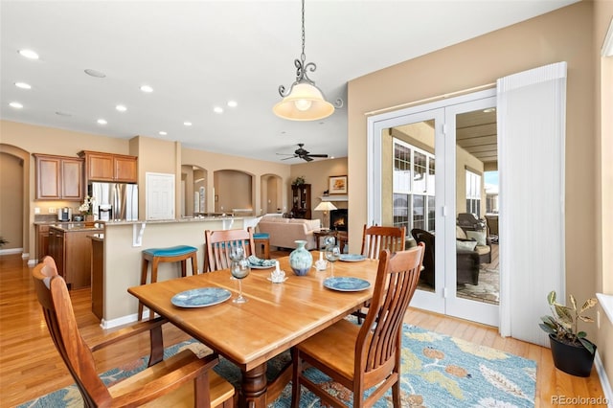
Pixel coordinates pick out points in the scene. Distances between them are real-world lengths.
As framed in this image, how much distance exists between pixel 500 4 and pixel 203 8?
8.10ft

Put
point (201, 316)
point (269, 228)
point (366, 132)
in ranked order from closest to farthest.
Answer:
point (201, 316) → point (366, 132) → point (269, 228)

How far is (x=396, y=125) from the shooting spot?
3264 millimetres

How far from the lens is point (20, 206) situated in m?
6.88

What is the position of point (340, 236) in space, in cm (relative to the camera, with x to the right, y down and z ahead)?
(79, 75, 634)

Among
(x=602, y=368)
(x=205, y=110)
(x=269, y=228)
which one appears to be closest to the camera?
(x=602, y=368)

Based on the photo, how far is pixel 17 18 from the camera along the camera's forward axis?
240cm

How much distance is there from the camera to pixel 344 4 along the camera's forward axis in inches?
87.7

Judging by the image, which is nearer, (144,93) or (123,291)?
(123,291)

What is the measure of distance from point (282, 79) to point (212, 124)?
258 centimetres

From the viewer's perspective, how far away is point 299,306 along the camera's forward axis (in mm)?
1287

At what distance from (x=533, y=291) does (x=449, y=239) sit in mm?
795

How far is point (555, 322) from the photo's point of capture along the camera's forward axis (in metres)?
2.04

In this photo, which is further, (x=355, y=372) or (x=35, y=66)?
(x=35, y=66)

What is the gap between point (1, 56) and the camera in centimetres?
299

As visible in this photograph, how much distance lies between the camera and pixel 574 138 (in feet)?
7.23

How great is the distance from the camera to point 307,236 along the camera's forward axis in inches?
255

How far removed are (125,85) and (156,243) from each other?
233cm

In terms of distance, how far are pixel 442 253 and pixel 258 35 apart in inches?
116

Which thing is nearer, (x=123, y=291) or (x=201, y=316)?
(x=201, y=316)

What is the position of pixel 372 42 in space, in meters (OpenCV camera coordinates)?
(0.67, -1.64, 2.76)

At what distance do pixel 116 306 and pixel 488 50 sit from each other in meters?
4.55

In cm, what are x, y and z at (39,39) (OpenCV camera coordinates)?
(-265, -163, 270)
